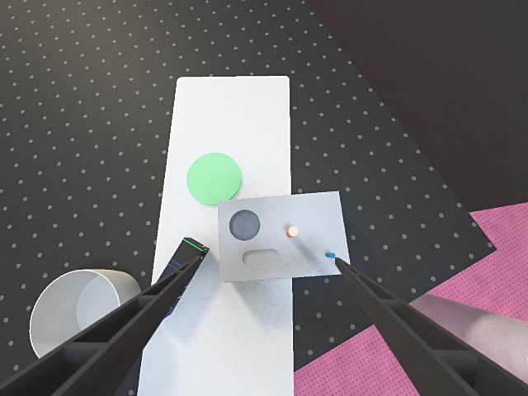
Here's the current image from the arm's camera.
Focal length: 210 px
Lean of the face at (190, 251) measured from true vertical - 90°
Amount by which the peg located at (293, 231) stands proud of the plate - 45mm
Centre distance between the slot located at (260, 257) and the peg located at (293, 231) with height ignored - 49mm
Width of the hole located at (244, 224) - 42mm
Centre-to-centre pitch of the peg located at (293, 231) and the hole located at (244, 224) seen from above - 62mm
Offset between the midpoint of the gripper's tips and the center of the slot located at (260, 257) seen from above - 11mm
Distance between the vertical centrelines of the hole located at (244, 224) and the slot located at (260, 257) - 48mm
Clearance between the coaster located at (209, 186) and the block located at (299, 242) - 8mm
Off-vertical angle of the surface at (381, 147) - 90°
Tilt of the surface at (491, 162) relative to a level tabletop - 90°
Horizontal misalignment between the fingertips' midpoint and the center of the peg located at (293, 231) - 38mm
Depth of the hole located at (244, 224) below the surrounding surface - 26mm
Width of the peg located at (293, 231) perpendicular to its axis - 11mm
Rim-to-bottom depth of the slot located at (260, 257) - 3mm
